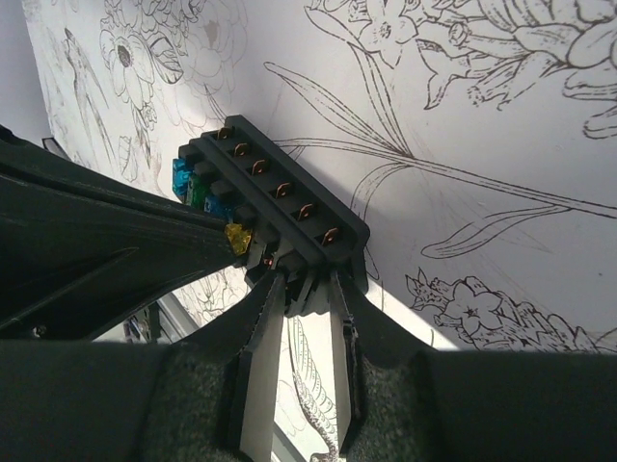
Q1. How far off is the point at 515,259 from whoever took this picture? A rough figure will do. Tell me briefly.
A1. Estimated at 11 centimetres.

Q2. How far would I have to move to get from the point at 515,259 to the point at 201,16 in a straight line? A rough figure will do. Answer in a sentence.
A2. It comes to 18 centimetres.

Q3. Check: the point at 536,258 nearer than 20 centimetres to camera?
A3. Yes.

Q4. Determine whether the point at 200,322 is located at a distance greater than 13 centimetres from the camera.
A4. Yes.

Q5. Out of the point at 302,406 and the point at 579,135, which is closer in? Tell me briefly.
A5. The point at 579,135, by the look of it.

